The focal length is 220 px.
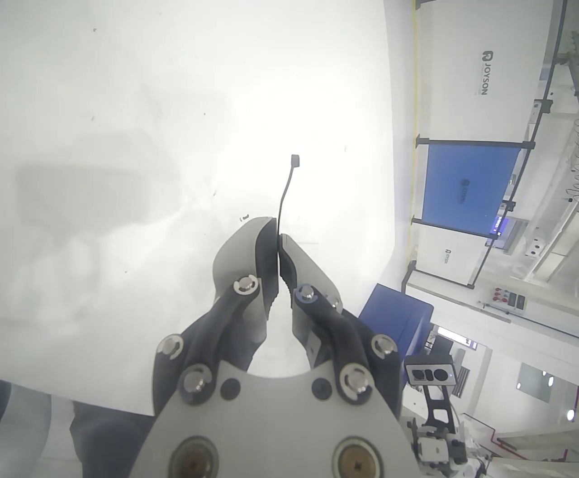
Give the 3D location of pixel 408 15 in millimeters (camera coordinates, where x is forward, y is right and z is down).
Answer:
(1805, 1182, -2067)

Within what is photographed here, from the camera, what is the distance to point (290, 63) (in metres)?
0.215

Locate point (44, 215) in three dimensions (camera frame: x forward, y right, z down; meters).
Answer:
(0.119, -0.140, -0.014)

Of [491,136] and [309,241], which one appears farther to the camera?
[491,136]

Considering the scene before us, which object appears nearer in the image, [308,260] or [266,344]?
[308,260]

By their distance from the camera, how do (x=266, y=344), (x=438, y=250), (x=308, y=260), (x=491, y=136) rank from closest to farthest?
1. (x=308, y=260)
2. (x=266, y=344)
3. (x=491, y=136)
4. (x=438, y=250)

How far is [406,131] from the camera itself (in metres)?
2.464

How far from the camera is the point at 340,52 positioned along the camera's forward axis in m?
0.264

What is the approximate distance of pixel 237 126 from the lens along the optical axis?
19.5cm

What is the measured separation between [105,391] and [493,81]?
334.1 centimetres

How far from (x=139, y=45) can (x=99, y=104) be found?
0.153 feet

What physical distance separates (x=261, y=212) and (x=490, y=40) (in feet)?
10.084

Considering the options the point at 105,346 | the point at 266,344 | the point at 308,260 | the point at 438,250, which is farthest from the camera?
the point at 438,250

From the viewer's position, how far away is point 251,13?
17.1cm

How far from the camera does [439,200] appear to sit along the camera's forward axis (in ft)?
10.350

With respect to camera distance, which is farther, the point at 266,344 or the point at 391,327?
the point at 391,327

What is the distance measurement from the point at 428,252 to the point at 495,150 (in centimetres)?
213.4

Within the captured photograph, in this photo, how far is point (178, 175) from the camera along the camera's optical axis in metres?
0.170

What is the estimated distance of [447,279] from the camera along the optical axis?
413.0cm

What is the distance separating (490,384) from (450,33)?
5865mm

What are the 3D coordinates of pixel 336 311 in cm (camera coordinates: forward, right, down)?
(8.4, 2.2, 2.8)

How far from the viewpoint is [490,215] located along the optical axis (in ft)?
9.267

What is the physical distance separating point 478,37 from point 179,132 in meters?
3.125
